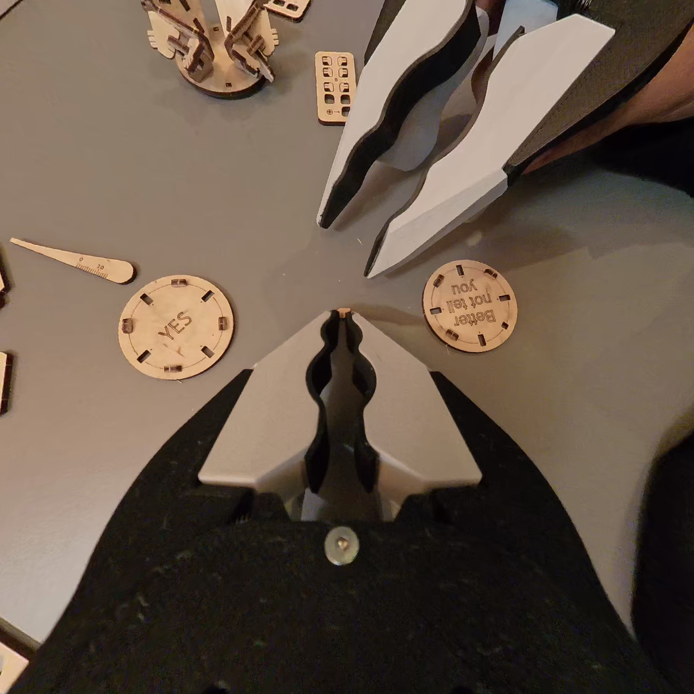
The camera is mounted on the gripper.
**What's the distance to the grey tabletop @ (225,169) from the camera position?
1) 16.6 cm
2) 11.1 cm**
1

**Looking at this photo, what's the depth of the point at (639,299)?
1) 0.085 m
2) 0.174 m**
2

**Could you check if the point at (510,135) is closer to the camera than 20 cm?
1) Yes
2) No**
1

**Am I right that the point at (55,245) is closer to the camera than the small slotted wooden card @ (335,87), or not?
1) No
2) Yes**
2

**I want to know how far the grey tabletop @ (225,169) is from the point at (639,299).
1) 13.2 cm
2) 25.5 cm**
2

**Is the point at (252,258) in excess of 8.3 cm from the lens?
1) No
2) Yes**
2

